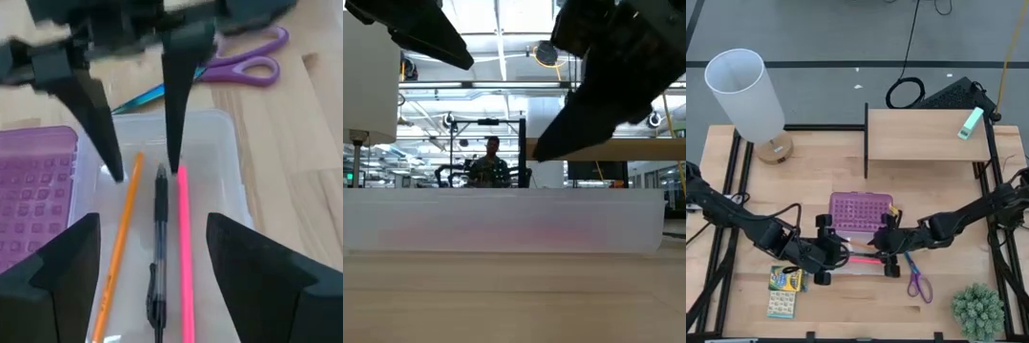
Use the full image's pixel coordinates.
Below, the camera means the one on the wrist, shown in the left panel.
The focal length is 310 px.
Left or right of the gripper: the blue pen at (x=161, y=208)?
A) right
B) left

A

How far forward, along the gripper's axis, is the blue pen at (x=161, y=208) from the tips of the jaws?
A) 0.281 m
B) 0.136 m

B

